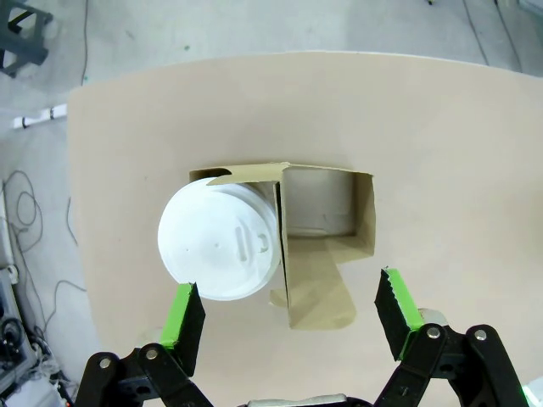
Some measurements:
Query: From where this photo was taken, how far away is the carrier at [339, 255], in centimeters? Answer in a sentence.
Result: The range from the camera to the carrier at [339, 255] is 33.6 cm.
Query: What is the direct line distance between the surface at [153, 189] and the surface at [517, 322], in centimeters? Answer in a sentence.
Result: Taking depth into account, the surface at [153, 189] and the surface at [517, 322] are 63.3 cm apart.
Query: Nearer to camera: the surface at [482, 247], or the surface at [36, 28]? Answer in a sentence.
Result: When the surface at [482, 247] and the surface at [36, 28] are compared by distance to the camera, the closer is the surface at [482, 247].
Query: Depth reading at the surface at [153, 189], in centimeters? Answer in a sentence.
Result: From where the picture was taken, the surface at [153, 189] is about 38.7 cm away.
Query: What's the depth to the surface at [401, 152], in centimeters? Answer in a sentence.
Result: Along the camera's viewing axis, the surface at [401, 152] is 37.1 cm out.
Query: Tell me the distance from the viewpoint to the surface at [517, 322]. (Unit: centimeters) Answer in a sentence.
Result: Measured from the camera, the surface at [517, 322] is 39.0 cm away.
Query: What's the straight distance from the carrier at [339, 255] over to the surface at [482, 247], in centimeters? Reply in plain English.
Result: Straight-line distance, the carrier at [339, 255] to the surface at [482, 247]: 24.1 cm.
Query: Give me the range from the camera to the surface at [410, 225]. (Unit: centimeters) Answer in a sentence.
Result: The surface at [410, 225] is at a depth of 38.0 cm.
